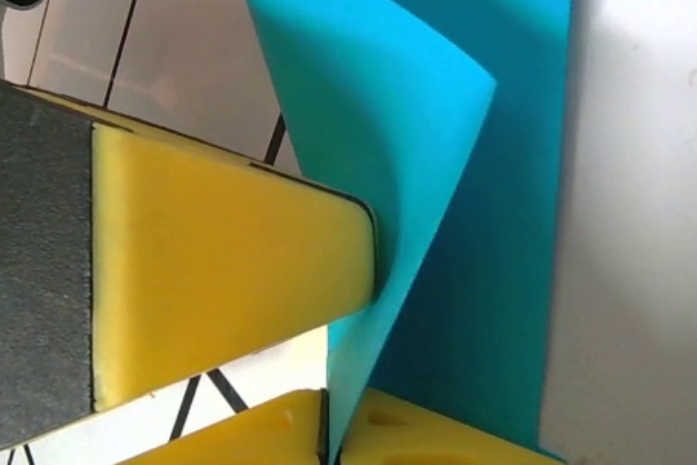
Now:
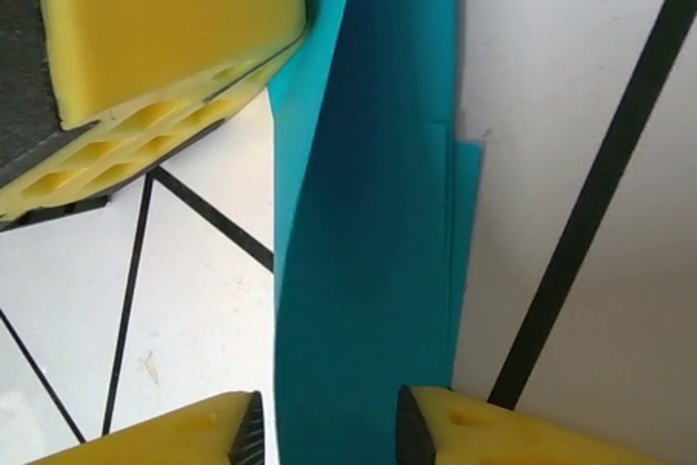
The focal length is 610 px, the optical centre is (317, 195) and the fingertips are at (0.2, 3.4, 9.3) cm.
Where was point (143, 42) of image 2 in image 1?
[201, 313]
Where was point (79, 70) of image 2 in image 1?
[122, 349]
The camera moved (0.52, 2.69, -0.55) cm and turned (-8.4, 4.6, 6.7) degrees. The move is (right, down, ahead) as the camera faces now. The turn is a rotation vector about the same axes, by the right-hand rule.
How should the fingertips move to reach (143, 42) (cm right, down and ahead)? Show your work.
In image 1: (201, 313)
Lens distortion: small
Without the rotation = (201, 313) rotated by (8.4, -4.6, -6.7) degrees = (162, 239)
Disparity in y = 239 − 42 = 197 px
Pixels from centre = 239 − 195 = 44 px
Depth = (focal length × move down − pixels from centre × move ahead) / disparity = (610 × 2.69 − 44 × (-0.55)) / 197 = (1640.9 − (-24.2)) / 197 = 1665.1 / 197 = 8.5 cm
Right of the camera = (x − centre x) × depth / focal length = (143 − 317) × 8.5 / 610 = -2.4 cm
Down from the camera = (y − centre y) × depth / focal length = (42 − 195) × 8.5 / 610 = -2.1 cm
From the fingertips = (right, down, depth) − fingertips = (-2.4, -2.1, 8.5) − (0.2, 3.4, 9.3) = (-2.6, -5.5, -0.8) cm
Between the fingers? no
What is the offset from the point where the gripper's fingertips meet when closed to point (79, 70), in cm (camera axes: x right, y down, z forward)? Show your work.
In image 1: (122, 349)
Lens distortion: small
Without the rotation = (122, 349) rotated by (8.4, -4.6, -6.7) degrees = (87, 284)
Disparity in y = 284 − 70 = 214 px
Pixels from centre = 284 − 195 = 89 px
Depth = (focal length × move down − pixels from centre × move ahead) / disparity = (610 × 2.69 − 89 × (-0.55)) / 214 = (1640.9 − (-48.95)) / 214 = 1689.85 / 214 = 7.9 cm
Right of the camera = (x − centre x) × depth / focal length = (79 − 317) × 7.9 / 610 = -3.1 cm
Down from the camera = (y − centre y) × depth / focal length = (70 − 195) × 7.9 / 610 = -1.6 cm
From the fingertips = (right, down, depth) − fingertips = (-3.1, -1.6, 7.9) − (0.2, 3.4, 9.3) = (-3.3, -5.0, -1.4) cm
Between the fingers? no
